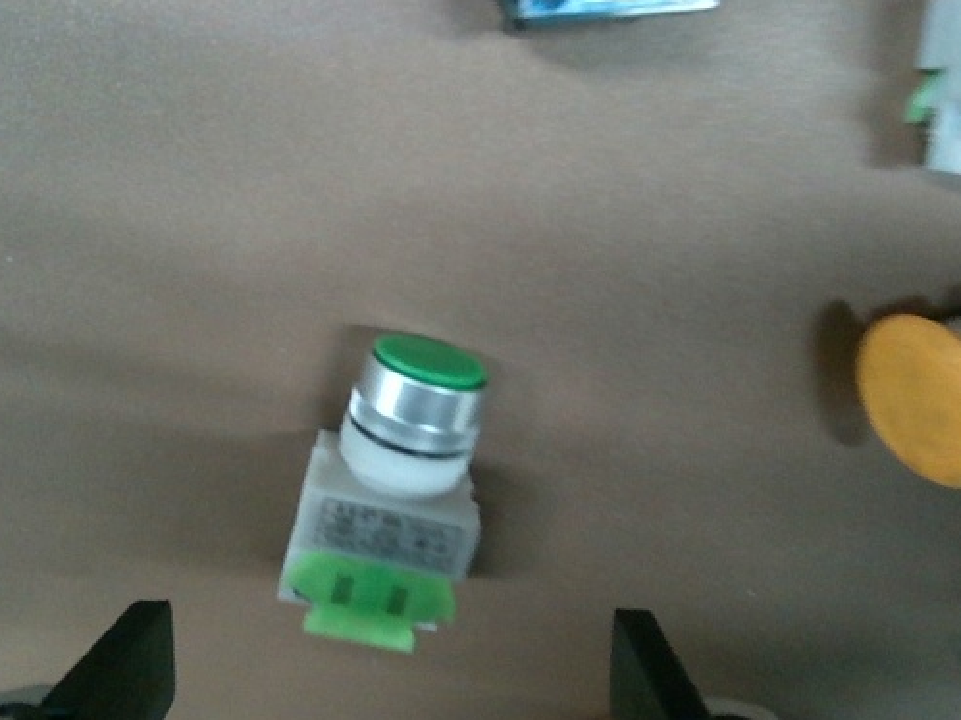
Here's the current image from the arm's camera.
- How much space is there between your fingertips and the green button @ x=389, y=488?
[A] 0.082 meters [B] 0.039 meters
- [B]
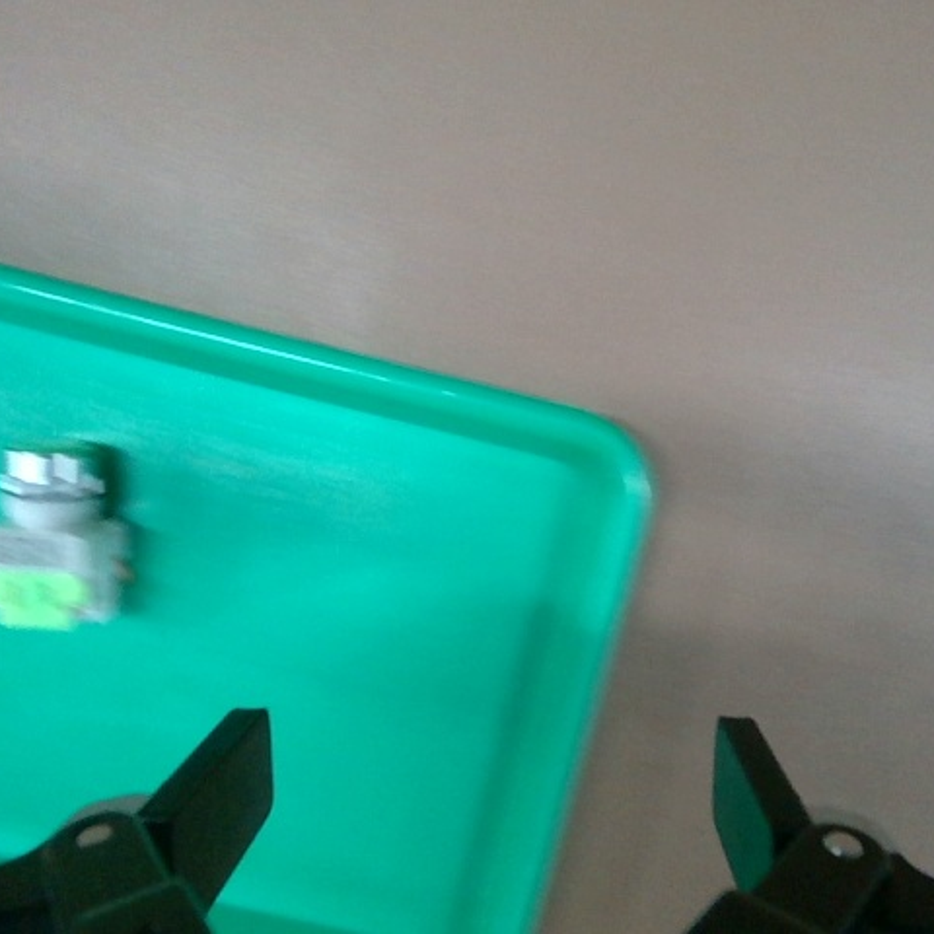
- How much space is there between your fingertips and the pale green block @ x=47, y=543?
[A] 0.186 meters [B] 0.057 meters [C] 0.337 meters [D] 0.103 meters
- [A]
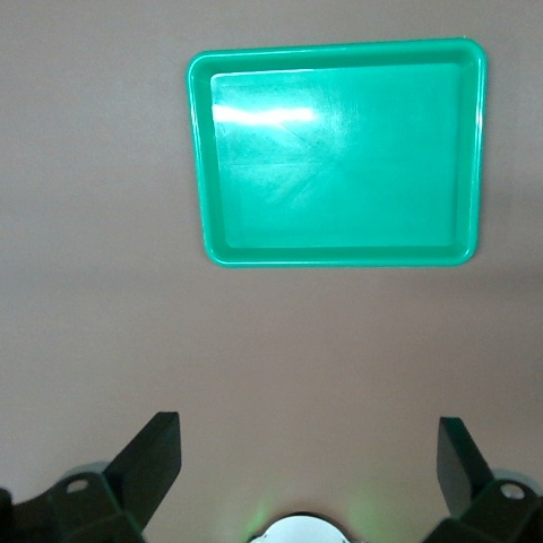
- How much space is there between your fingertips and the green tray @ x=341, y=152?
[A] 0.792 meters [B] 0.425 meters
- [B]
